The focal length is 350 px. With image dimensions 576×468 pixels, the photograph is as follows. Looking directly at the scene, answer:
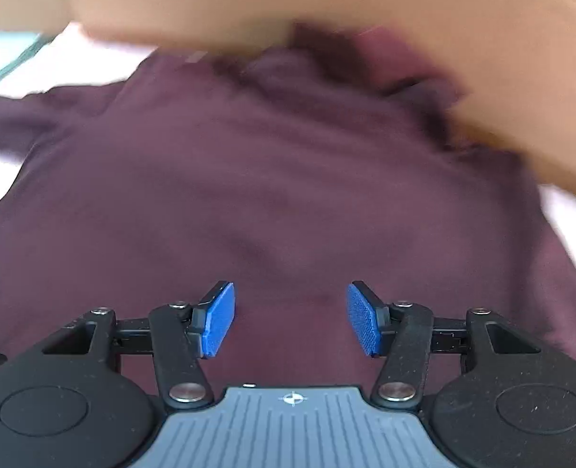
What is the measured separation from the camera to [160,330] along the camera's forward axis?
0.083 meters

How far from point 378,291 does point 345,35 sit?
7.46 inches

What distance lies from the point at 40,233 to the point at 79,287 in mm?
61

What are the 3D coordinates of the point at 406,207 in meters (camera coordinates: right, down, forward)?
(0.080, -0.017, 0.230)

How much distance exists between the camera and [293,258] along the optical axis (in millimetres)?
203

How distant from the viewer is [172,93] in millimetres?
280

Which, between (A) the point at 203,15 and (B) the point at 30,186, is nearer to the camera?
(B) the point at 30,186

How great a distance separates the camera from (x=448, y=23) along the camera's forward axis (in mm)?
212

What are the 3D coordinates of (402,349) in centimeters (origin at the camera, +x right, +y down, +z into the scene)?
(2.6, 2.7, 7.5)

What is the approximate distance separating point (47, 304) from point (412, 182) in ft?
0.837

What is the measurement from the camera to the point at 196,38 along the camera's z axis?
12.91 inches

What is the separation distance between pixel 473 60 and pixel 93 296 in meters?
0.311

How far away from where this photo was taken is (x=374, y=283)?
7.68 inches

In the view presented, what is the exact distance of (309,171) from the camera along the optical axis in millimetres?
243

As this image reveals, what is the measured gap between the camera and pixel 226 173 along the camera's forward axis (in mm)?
239

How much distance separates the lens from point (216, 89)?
29.0 cm

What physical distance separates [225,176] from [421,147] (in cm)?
15.3

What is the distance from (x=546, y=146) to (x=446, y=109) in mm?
112

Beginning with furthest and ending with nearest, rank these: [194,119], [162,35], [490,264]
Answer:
[162,35], [194,119], [490,264]

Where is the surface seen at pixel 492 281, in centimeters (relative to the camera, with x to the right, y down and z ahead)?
(13.1, 3.2, 20.0)

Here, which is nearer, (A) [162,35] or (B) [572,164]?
(B) [572,164]

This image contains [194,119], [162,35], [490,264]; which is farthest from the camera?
[162,35]

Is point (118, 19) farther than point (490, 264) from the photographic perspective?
Yes
